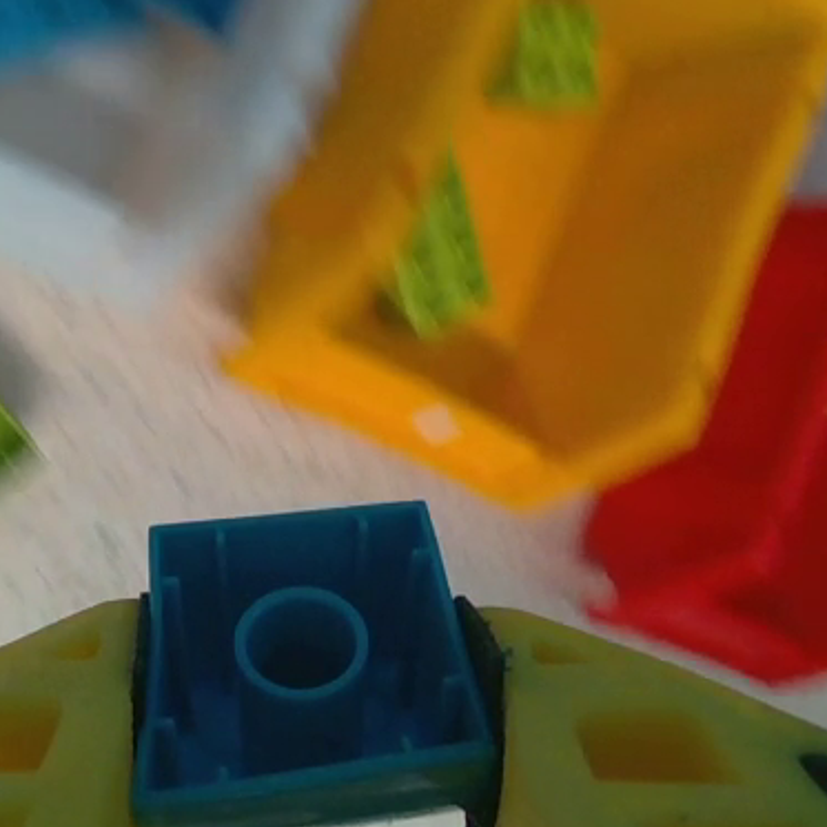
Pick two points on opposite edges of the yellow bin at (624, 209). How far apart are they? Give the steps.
Physical size ~ 13.3 cm
Edges: (349, 50), (768, 233)
Size in pixels = sqrt((768 - 349)**2 + (233 - 50)**2) = 457 px
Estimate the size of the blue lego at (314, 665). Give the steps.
Physical size ~ 3.0 cm
Edges: (144, 690), (462, 644)
Size in pixels = sqrt((462 - 144)**2 + (690 - 644)**2) = 321 px
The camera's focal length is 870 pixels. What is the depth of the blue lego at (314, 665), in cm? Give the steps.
Distance = focal length * physical size / size in pixels = 870 * 3.0 / 321 = 8.1 cm
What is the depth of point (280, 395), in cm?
23.6
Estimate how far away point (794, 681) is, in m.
0.343
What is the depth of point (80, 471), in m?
0.243
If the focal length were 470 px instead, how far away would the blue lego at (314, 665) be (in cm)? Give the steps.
Distance = focal length * physical size / size in pixels = 470 * 3.0 / 321 = 4.4 cm
